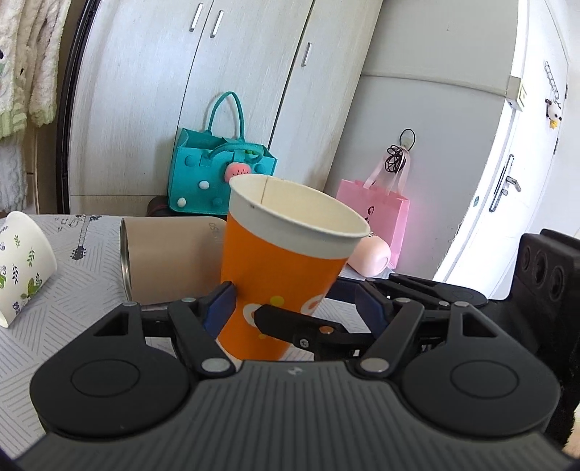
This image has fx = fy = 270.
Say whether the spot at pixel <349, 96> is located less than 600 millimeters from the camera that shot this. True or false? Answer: False.
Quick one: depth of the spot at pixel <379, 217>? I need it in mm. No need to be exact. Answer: 881 millimeters.
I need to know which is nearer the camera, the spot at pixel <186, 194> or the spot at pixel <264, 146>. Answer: The spot at pixel <186, 194>.
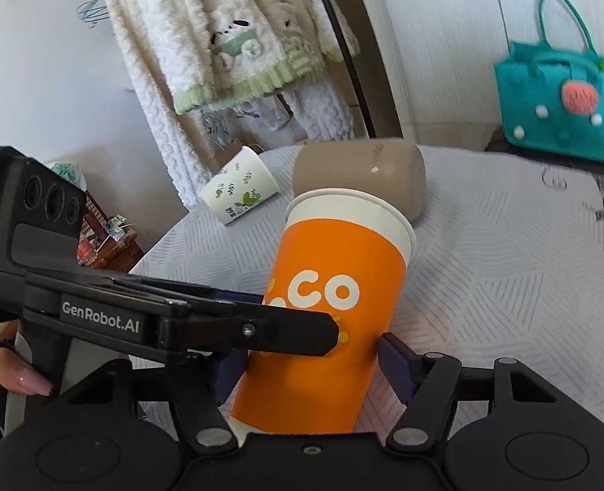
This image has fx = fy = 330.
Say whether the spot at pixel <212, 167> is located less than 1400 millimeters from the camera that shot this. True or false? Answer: True.
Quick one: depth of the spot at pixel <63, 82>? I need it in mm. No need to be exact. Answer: 924 millimeters.
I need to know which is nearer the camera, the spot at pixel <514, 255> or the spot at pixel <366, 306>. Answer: The spot at pixel <366, 306>.
